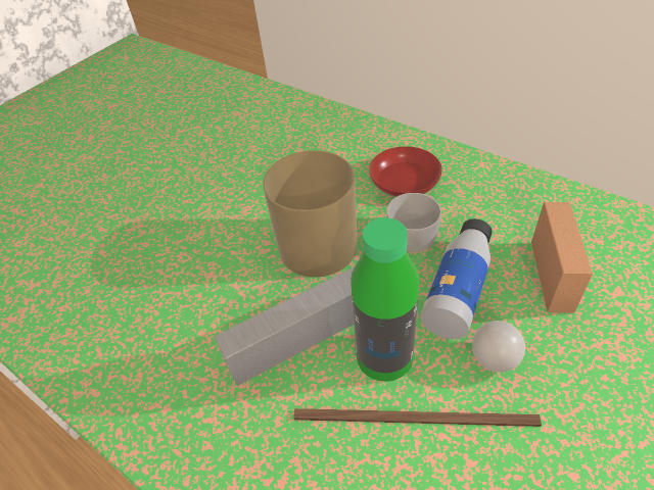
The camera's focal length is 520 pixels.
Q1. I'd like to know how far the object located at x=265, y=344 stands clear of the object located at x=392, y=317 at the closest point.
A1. 18 mm

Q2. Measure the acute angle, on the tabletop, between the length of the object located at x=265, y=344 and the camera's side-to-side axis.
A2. 29°

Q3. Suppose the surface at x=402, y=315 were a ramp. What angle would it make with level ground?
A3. 90°

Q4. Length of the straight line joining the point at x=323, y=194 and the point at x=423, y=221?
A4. 112 mm

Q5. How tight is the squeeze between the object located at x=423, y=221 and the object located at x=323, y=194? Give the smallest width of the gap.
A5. 32 mm

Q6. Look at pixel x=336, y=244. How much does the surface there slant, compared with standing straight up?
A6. 1°

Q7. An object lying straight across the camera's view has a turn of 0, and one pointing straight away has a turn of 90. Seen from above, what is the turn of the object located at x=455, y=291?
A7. 66°

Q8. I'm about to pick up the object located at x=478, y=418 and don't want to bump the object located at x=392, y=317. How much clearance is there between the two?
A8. 28 mm

